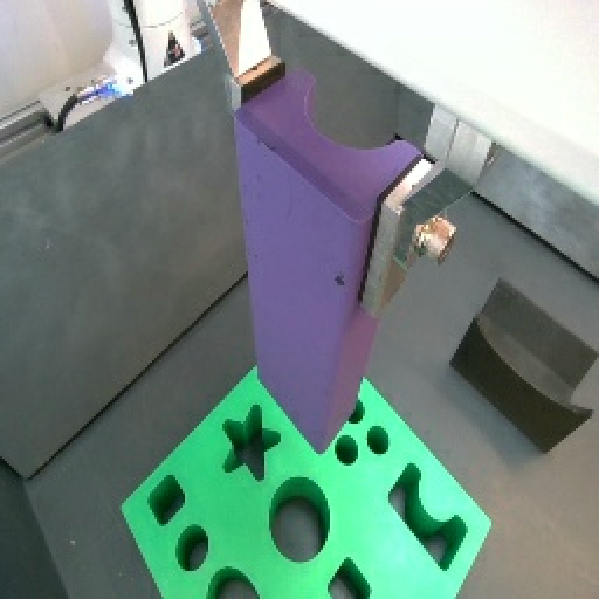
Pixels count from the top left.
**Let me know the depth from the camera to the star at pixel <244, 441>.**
36.2 centimeters.

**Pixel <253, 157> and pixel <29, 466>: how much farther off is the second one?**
21.9 centimeters.

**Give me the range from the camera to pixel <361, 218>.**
10.8 centimeters.

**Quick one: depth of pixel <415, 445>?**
33.3 centimeters.

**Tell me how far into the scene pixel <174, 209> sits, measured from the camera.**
42.0 centimeters.

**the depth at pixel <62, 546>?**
33.4 centimeters.

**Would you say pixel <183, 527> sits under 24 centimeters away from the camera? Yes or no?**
No.

